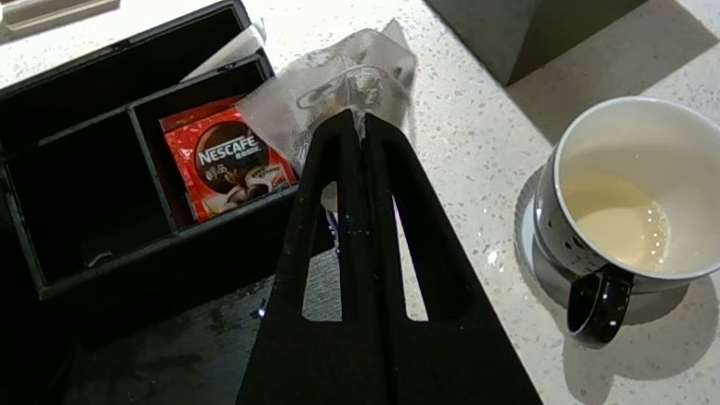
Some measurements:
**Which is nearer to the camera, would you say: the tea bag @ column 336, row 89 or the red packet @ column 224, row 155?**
the tea bag

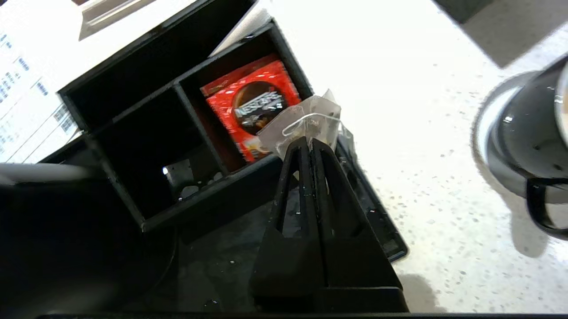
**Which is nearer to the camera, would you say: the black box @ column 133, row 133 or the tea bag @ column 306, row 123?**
the tea bag

